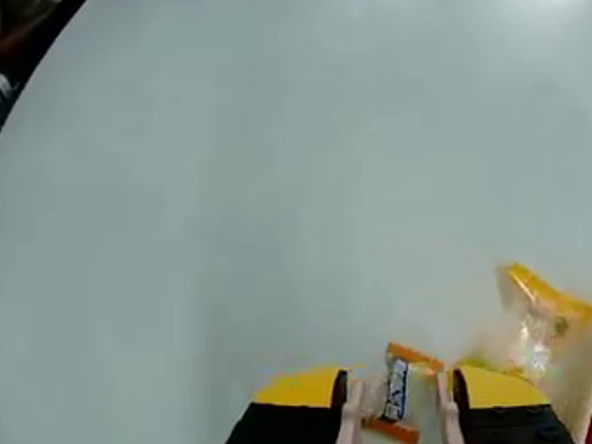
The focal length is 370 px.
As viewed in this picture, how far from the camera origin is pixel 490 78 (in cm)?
22.9

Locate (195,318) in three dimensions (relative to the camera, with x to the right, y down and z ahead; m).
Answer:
(-0.053, 0.048, 0.177)

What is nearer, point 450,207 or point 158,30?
point 450,207

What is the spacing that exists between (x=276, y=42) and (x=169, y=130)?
0.11m

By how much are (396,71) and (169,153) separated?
0.547 ft

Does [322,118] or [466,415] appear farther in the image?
[322,118]

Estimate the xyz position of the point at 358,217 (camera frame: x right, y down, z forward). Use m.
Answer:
(0.033, -0.002, 0.190)

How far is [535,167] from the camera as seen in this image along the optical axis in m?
0.19

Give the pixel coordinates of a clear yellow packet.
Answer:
(544,318)

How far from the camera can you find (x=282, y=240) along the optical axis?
190mm

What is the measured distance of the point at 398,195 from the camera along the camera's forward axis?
19.3 centimetres

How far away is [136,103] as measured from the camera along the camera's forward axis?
260 millimetres

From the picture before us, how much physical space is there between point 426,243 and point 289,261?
2.76 inches

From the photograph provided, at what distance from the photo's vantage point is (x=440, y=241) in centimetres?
17.7

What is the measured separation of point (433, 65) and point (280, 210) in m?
0.16

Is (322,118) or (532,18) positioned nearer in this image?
(322,118)

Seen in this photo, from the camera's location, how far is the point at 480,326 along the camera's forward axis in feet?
0.50

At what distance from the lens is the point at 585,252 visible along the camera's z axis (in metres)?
0.16

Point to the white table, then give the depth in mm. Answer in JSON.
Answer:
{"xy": [361, 118], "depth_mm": 222}
